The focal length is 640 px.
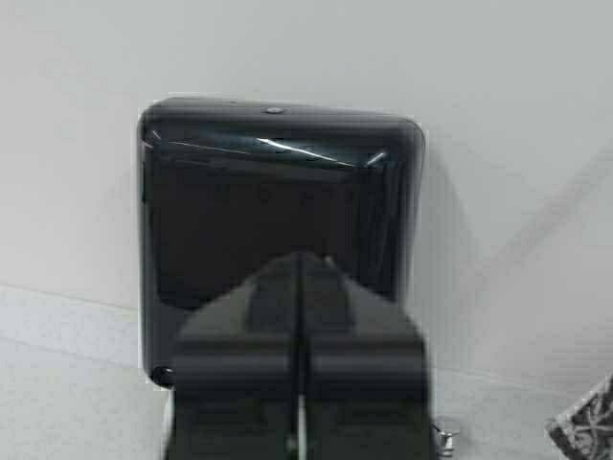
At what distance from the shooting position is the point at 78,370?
0.941 meters

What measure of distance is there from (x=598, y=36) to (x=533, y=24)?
6.6 centimetres

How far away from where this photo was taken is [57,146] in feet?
2.887

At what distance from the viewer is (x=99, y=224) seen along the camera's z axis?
0.898 meters

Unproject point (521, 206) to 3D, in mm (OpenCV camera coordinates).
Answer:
(247, -48, 732)

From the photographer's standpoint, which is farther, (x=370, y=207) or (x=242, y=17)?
(x=242, y=17)

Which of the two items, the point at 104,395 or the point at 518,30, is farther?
the point at 104,395

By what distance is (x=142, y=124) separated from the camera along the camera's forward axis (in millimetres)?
682

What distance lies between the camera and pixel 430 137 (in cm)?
73.8

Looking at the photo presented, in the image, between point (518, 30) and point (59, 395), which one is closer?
point (518, 30)

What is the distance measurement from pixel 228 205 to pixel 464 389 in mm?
397

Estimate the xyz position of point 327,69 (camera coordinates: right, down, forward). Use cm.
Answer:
(2.3, -21.1, 74.9)

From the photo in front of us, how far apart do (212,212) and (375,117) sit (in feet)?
0.662

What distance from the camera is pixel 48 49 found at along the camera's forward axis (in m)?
0.840

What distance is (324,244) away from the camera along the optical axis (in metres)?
0.629

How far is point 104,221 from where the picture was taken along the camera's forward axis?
89.4 centimetres

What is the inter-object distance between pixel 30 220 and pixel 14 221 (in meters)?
0.029

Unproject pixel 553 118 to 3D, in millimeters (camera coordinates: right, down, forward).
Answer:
(269, -143, 695)

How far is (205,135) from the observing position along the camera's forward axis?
2.143 ft

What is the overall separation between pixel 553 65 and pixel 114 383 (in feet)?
2.318

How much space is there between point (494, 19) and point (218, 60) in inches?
12.85
